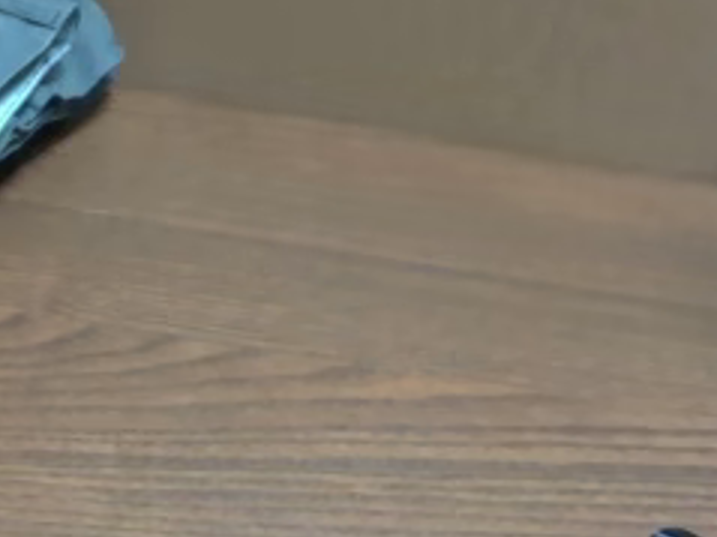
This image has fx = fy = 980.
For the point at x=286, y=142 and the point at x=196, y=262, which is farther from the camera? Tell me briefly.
Looks like the point at x=286, y=142.

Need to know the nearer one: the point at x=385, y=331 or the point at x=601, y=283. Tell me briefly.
Pretty sure it's the point at x=385, y=331.

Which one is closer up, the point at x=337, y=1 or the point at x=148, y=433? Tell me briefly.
The point at x=148, y=433 sits closer.

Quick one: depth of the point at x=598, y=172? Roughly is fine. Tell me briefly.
About 666 millimeters.

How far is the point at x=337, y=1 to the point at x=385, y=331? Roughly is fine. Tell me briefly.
~235 millimeters

